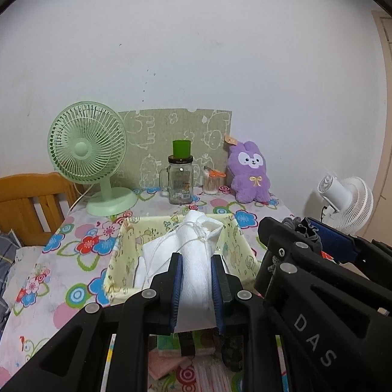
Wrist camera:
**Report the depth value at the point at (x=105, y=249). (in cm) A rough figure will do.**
37 centimeters.

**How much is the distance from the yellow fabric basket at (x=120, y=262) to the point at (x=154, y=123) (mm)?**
486 millimeters.

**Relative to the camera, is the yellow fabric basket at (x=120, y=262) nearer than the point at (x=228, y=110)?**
Yep.

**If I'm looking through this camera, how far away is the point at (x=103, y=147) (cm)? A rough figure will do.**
38 centimeters.

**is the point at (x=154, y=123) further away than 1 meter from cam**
Nope.

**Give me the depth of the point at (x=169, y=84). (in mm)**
531 millimeters.

